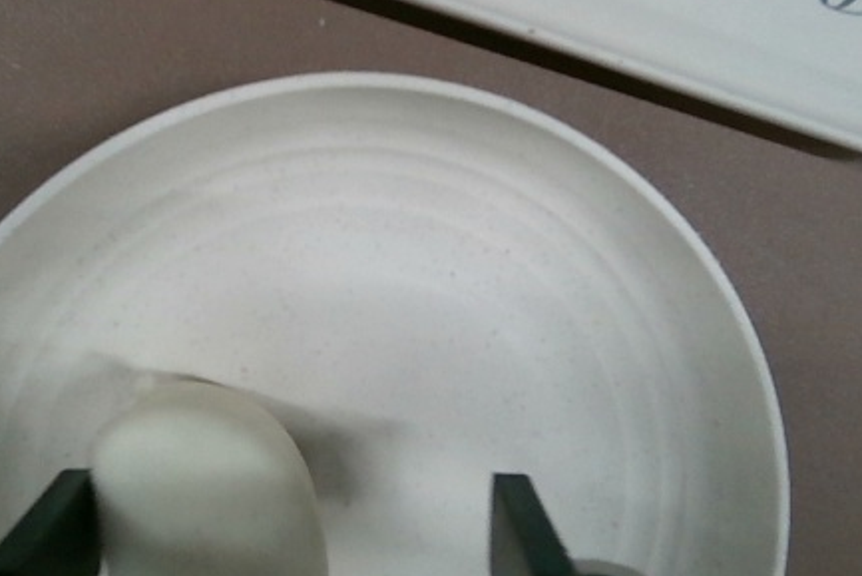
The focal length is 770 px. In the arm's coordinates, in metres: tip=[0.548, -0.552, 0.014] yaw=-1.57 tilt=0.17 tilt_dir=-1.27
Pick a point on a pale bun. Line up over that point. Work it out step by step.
Pale bun: at (208, 549)
Spot straight below the gripper: (294, 527)
Offset right in the picture ≈ -0.018 m
Offset up in the picture ≈ 0.007 m (measured parallel to the ground, though from here the point appears below the landing spot)
Picture right, in the arm's axes = (cos(yaw), sin(yaw)) = (cos(-1.57), sin(-1.57)) = (0.001, -1.000)
Picture up, in the arm's axes = (-sin(yaw), cos(yaw)) = (1.000, 0.001)
Move = offset right × picture right + offset up × picture up = -0.018 × (0.001, -1.000) + 0.007 × (1.000, 0.001) = (0.007, 0.018) m
Goal = tip + move = (0.548, -0.552) + (0.007, 0.018) = (0.555, -0.534) m
Length of the move = √(0.007² + 0.018²) = 0.019 m
Lined up before moving (within 0.02 m)? 0.019 < 0.02, so yes
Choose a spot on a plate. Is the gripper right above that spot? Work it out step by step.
Plate: at (496, 268)
Spot straight below the gripper: (294, 527)
Offset right in the picture ≈ 0.048 m
Offset up in the picture ≈ 0.054 m
Picture right, in the arm's axes = (cos(yaw), sin(yaw)) = (cos(-1.57), sin(-1.57)) = (0.001, -1.000)
Picture up, in the arm's axes = (-sin(yaw), cos(yaw)) = (1.000, 0.001)
Move = offset right × picture right + offset up × picture up = 0.048 × (0.001, -1.000) + 0.054 × (1.000, 0.001) = (0.054, -0.048) m
Goal = tip + move = (0.548, -0.552) + (0.054, -0.048) = (0.602, -0.600) m
Length of the move = √(0.054² + (-0.048)²) = 0.072 m
Lined up (within 0.02 m)? 0.072 ≥ 0.02, so no
